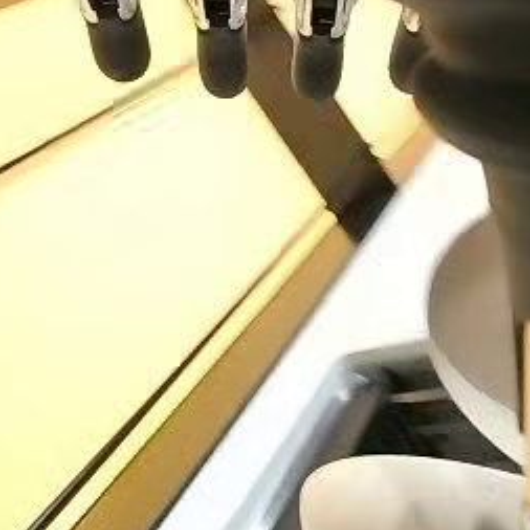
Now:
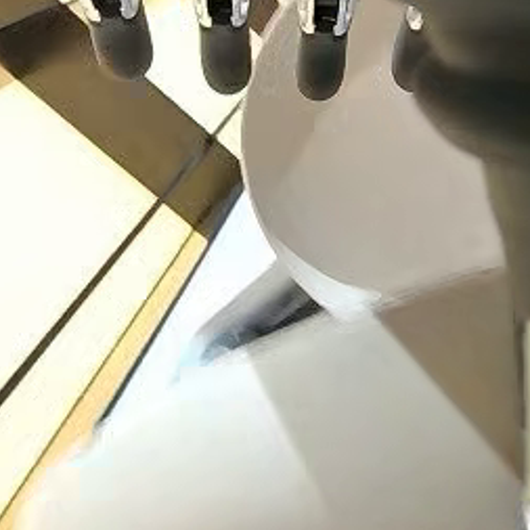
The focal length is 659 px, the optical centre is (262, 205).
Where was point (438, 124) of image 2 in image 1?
on the gripper
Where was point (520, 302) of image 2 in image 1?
on the gripper
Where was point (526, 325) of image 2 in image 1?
on the gripper
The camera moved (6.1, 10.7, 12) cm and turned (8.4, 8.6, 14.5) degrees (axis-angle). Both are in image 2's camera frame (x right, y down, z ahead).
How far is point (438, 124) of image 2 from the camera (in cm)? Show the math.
In image 1: it moves with the camera, so can't triangulate
Depth by eye ≈ 6.9 cm
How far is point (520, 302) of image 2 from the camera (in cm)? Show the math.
In image 1: it moves with the camera, so can't triangulate
Depth by eye ≈ 7.2 cm
